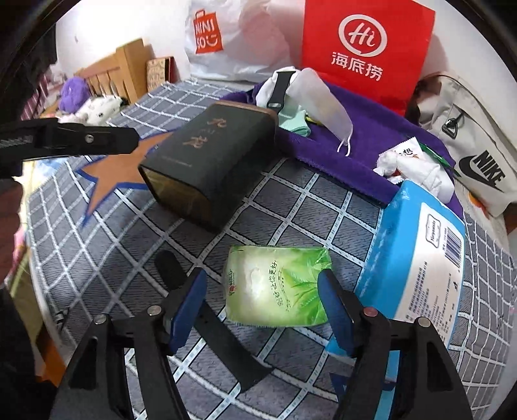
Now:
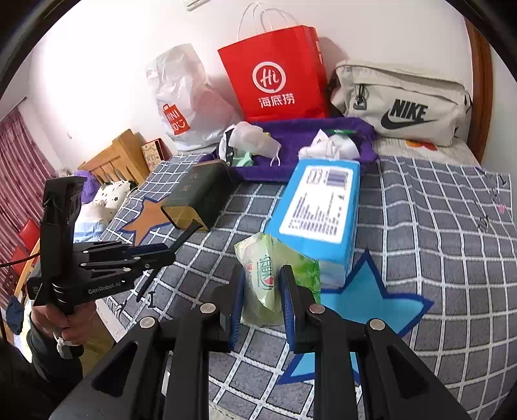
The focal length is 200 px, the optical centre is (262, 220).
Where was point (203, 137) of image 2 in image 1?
[235, 68]
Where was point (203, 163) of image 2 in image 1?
[234, 104]
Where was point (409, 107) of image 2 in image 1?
[492, 166]
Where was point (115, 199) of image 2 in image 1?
[100, 115]
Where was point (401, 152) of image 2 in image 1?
[467, 206]
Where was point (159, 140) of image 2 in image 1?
[171, 58]
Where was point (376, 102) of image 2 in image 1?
[468, 139]
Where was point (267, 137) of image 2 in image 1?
[338, 106]
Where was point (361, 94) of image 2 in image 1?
[456, 120]
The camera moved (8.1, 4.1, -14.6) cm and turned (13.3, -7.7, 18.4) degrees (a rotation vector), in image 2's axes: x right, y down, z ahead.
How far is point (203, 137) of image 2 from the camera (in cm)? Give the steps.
Same point in image 1: (235, 68)
Lens distortion: too large to triangulate
Estimated depth ≈ 51.7 cm
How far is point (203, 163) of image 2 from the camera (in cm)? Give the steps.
Same point in image 1: (234, 104)
Lens distortion: too large to triangulate
Estimated depth ≈ 35.3 cm
